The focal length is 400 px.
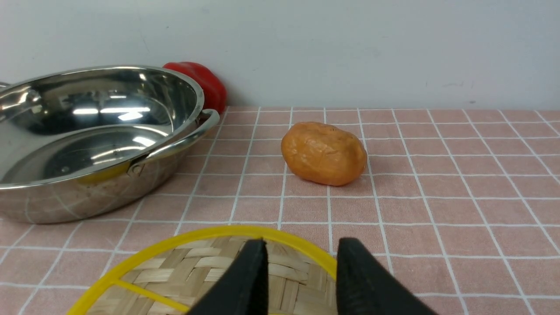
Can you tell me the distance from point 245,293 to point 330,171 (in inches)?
12.61

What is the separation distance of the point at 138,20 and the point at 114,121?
0.144 meters

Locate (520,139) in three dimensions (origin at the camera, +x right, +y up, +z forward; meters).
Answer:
(0.282, 0.031, 0.484)

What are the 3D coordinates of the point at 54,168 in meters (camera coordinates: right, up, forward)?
(-0.281, -0.004, 0.479)

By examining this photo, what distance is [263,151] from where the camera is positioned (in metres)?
0.497

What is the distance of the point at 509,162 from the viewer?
1.451 ft

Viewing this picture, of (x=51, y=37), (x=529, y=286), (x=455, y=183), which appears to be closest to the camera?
(x=529, y=286)

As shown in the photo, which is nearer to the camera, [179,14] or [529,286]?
[529,286]

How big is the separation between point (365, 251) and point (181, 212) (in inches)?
12.97

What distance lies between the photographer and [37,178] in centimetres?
46.1

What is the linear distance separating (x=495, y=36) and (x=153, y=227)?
47.4 cm

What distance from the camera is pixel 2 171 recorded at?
455mm

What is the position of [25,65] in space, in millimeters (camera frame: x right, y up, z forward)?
(-402, 152, 609)

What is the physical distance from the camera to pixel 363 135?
1.694 feet

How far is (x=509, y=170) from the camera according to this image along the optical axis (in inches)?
16.96

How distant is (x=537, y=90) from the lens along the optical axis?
0.549 metres

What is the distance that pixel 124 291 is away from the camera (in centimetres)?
30.5

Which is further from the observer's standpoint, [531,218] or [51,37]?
[51,37]

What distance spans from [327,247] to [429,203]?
4.65 inches

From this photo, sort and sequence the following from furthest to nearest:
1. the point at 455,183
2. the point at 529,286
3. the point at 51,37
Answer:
the point at 51,37 → the point at 455,183 → the point at 529,286

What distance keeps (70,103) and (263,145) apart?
261 millimetres

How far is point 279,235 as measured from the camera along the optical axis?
0.352 meters

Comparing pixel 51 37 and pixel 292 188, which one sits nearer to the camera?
pixel 292 188
